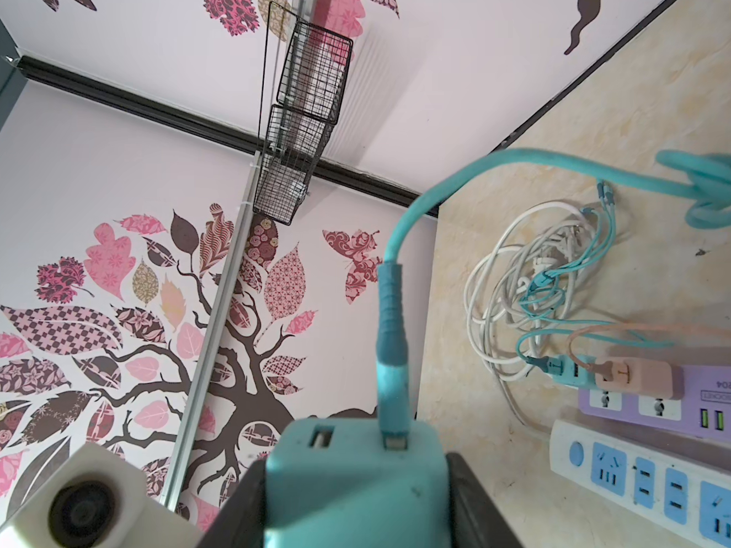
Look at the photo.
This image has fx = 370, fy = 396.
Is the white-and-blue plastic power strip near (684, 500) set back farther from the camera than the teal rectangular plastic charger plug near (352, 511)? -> yes
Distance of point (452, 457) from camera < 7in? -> yes
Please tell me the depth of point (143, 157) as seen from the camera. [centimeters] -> The camera sees point (143, 157) at a depth of 78.9cm.
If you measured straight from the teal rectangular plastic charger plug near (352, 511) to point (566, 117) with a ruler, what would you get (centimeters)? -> Measured in 3D, the distance from the teal rectangular plastic charger plug near (352, 511) to point (566, 117) is 62.4cm.
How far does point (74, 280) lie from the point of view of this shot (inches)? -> The depth of point (74, 280) is 27.5in.
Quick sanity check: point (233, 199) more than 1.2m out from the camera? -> no
